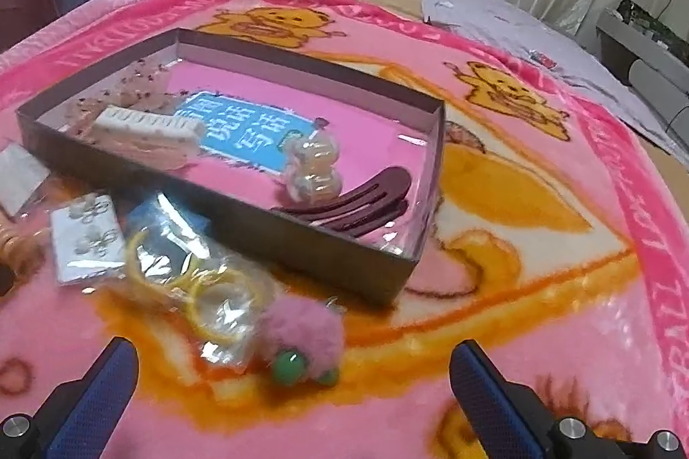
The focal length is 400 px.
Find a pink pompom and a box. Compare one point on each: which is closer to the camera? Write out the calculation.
Pink pompom: at (298, 324), depth ≈ 16.0 cm
Box: at (402, 119), depth ≈ 36.4 cm
Comparison: 16.0 < 36.4
Closer: pink pompom
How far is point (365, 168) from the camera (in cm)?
30.2
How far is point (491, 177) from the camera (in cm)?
32.8
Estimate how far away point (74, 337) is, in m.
0.166
